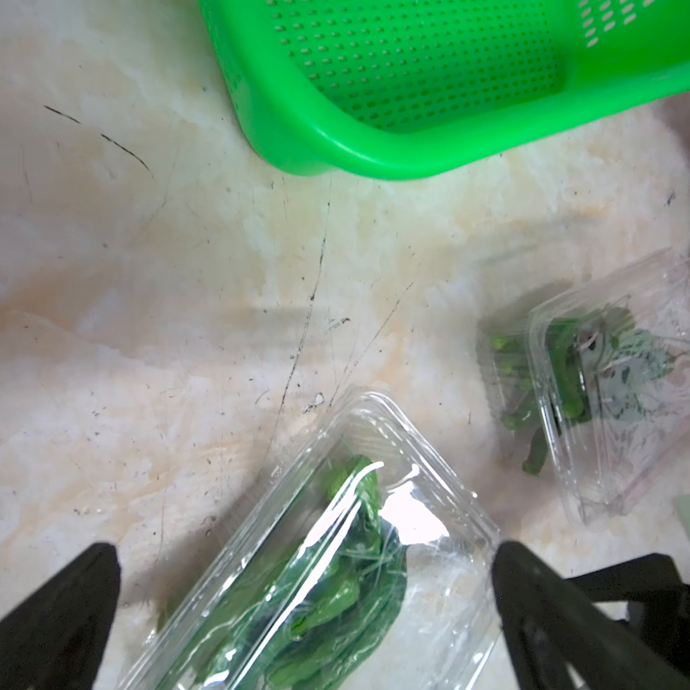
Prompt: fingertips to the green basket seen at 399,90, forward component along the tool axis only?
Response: 0.23 metres.

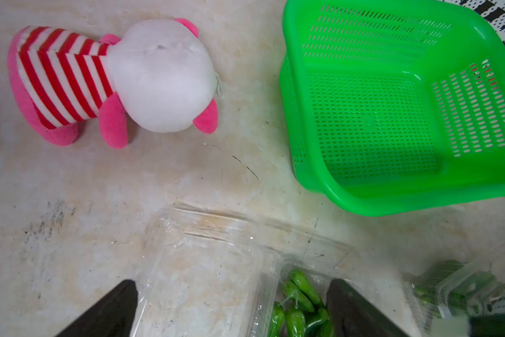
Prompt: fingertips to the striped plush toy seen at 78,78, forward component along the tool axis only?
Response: 0.14 metres.

